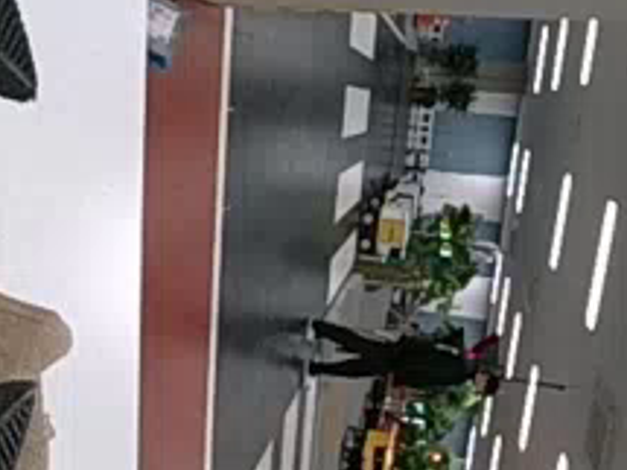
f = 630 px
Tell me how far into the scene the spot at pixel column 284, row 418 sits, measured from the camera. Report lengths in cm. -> 565.0 cm
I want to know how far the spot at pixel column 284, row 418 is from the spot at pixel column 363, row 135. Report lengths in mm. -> 4233 mm
